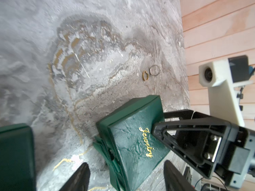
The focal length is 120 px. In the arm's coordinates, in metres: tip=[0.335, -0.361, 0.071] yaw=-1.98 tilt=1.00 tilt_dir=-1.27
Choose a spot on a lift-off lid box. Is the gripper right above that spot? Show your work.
Lift-off lid box: at (130, 138)
Going straight down, the gripper lands at: (90, 152)
Offset right in the picture ~ 0.028 m
Offset up in the picture ~ 0.015 m
Picture right, in the arm's axes = (cos(yaw), sin(yaw)) = (cos(-1.98), sin(-1.98)) = (-0.398, -0.917)
Picture up, in the arm's axes = (-sin(yaw), cos(yaw)) = (0.917, -0.398)
Move = offset right * picture right + offset up * picture up = 0.028 * (-0.398, -0.917) + 0.015 * (0.917, -0.398) = (0.003, -0.032) m
New position = tip + move = (0.335, -0.361) + (0.003, -0.032) = (0.338, -0.393) m
Distance to move = sqrt(0.003**2 + (-0.032)**2) = 0.032 m
Lined up (within 0.02 m)? 0.032 >= 0.02, so no
